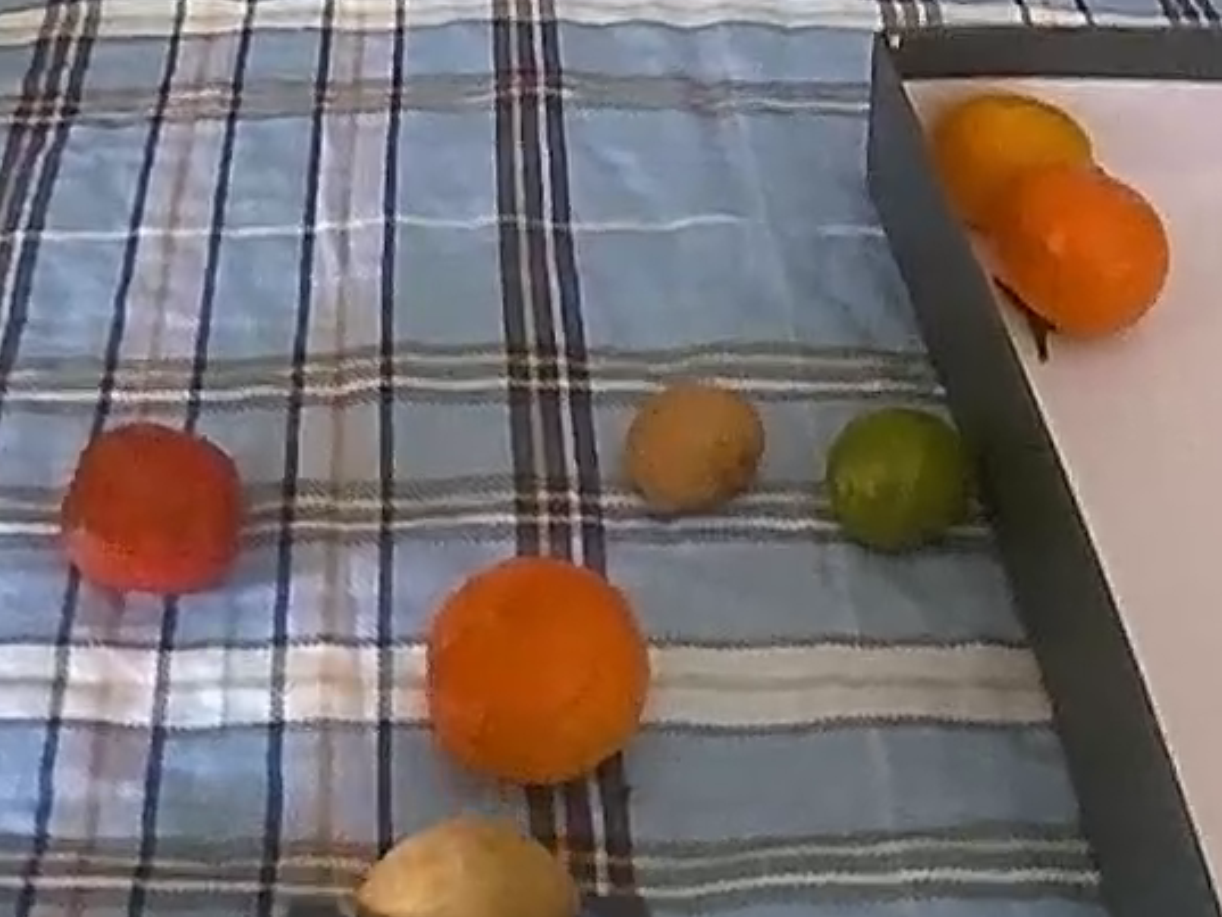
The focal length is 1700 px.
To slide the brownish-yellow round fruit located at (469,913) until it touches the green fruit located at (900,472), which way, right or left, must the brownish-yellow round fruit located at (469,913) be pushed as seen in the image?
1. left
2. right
2.

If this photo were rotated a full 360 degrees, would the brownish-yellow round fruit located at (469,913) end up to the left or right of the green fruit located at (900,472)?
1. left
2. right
1.

